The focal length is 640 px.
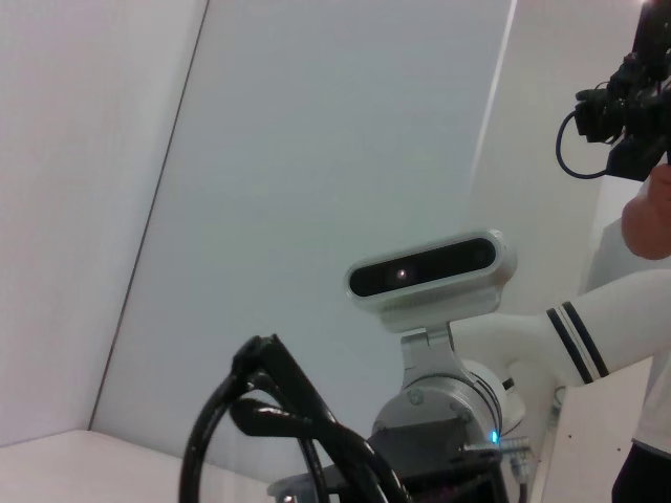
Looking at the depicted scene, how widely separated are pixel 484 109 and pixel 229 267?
375 mm

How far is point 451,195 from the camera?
78.6 centimetres

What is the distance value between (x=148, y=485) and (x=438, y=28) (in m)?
0.628

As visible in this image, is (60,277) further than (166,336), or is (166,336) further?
(166,336)

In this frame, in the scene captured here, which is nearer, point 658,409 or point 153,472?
point 153,472

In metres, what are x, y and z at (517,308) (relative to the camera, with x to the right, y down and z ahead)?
(0.545, 0.156, 1.853)

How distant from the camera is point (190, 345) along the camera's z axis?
81.9cm

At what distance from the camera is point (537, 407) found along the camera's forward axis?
1821 millimetres

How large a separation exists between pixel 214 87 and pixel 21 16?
12.53 inches

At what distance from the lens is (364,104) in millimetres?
805

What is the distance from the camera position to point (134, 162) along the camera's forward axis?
77.2 cm

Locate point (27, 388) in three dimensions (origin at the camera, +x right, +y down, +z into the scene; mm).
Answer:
(-318, 141, 681)

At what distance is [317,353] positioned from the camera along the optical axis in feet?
2.620

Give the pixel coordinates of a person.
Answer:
[650, 210]

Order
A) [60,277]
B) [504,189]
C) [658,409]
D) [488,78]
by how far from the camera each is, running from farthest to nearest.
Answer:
[504,189]
[658,409]
[488,78]
[60,277]

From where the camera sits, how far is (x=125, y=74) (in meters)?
0.704

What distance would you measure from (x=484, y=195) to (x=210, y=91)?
1244 mm

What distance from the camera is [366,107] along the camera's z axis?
2.640ft
